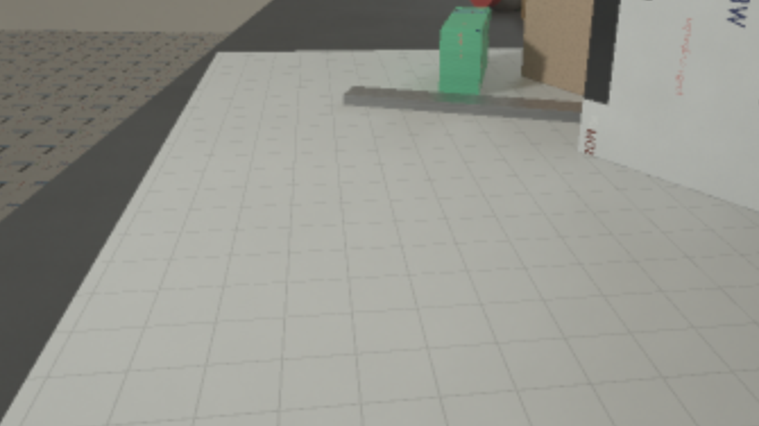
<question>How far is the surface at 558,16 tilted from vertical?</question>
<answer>0 degrees</answer>
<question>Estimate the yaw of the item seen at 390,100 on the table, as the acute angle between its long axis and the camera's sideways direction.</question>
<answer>15 degrees</answer>
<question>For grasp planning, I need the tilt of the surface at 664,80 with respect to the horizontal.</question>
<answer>90 degrees</answer>
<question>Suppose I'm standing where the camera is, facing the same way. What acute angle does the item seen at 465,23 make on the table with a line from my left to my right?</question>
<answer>78 degrees</answer>
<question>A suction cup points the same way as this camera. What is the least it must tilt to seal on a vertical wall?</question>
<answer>26 degrees</answer>
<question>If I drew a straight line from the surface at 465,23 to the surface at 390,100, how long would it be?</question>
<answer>6.8 cm</answer>
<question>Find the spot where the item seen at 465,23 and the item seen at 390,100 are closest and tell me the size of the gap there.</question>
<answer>1.6 cm</answer>
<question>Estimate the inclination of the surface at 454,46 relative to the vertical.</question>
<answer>0 degrees</answer>
